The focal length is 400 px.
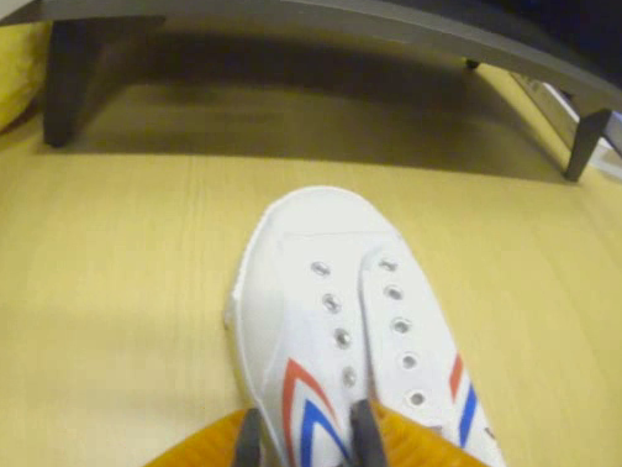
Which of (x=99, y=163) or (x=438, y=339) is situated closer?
(x=438, y=339)

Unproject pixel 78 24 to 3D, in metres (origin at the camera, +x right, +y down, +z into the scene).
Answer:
(-0.144, -0.147, 0.180)

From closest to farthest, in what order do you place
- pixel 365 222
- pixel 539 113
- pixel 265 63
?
pixel 365 222, pixel 265 63, pixel 539 113

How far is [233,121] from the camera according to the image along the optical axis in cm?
30.0

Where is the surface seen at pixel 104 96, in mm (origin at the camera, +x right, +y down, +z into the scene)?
(-180, -135, 291)

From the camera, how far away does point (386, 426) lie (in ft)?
0.414

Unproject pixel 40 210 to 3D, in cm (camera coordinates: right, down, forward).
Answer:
(-17.3, -1.6, 20.9)

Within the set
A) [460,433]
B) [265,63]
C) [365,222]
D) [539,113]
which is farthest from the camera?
[539,113]

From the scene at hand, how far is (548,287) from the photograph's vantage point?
256mm

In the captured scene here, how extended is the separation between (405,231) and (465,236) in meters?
0.050

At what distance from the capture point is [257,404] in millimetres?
153

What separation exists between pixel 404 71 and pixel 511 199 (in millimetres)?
240

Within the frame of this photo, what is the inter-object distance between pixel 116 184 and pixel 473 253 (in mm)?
250

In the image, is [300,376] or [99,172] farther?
[99,172]

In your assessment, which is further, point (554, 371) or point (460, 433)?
point (554, 371)

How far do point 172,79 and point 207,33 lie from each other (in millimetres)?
142

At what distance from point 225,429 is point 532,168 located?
38.5cm

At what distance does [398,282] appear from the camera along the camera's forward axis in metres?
0.192

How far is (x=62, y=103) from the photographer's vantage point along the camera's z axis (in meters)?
0.222

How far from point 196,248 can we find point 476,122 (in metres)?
0.339

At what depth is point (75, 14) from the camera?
0.145m

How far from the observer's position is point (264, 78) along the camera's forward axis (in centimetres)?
35.7

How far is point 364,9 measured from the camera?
0.607 feet
